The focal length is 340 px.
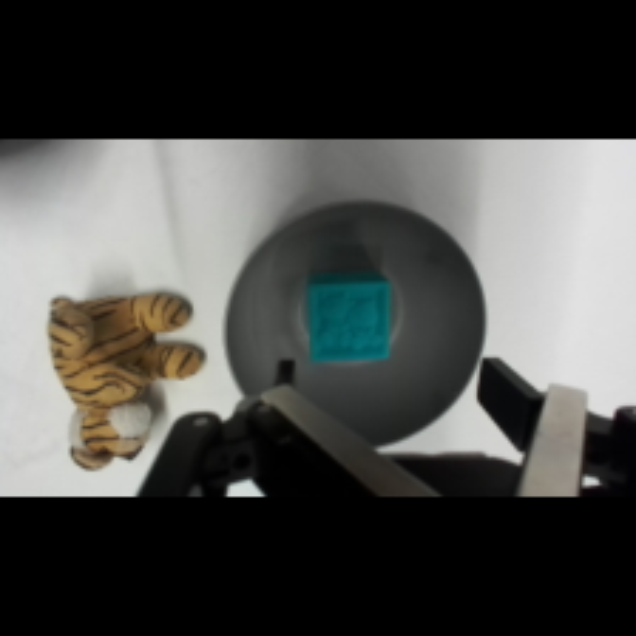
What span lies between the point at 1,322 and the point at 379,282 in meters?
0.302

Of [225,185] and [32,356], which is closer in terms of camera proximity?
[225,185]

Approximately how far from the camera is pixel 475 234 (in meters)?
0.270

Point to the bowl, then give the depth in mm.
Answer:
(441, 305), 256 mm

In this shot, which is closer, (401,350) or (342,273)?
(342,273)

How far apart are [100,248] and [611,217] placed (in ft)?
1.308

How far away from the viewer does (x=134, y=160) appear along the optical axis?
24.7 centimetres

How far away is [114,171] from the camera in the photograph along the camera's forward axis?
0.249 m

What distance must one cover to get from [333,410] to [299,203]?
0.537 ft

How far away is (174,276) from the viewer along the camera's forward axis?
272 millimetres

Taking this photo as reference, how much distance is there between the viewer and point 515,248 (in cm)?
27.4

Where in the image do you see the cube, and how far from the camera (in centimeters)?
(350, 319), 23.0 centimeters

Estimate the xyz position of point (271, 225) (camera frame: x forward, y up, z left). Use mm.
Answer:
(263, 74, 37)

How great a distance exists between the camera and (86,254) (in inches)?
10.43

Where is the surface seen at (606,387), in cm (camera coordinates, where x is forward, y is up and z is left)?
(31.2, -5.9, -26.1)

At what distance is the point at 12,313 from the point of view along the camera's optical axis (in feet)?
0.907

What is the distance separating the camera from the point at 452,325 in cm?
25.1

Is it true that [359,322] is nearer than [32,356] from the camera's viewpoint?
Yes

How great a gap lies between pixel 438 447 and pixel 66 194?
374 millimetres
